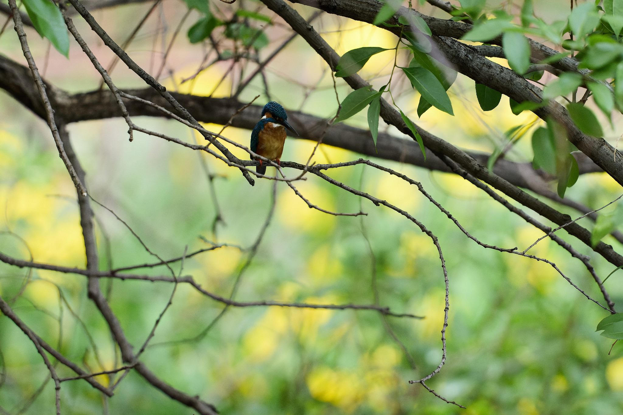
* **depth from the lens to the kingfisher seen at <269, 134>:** 1305 millimeters.
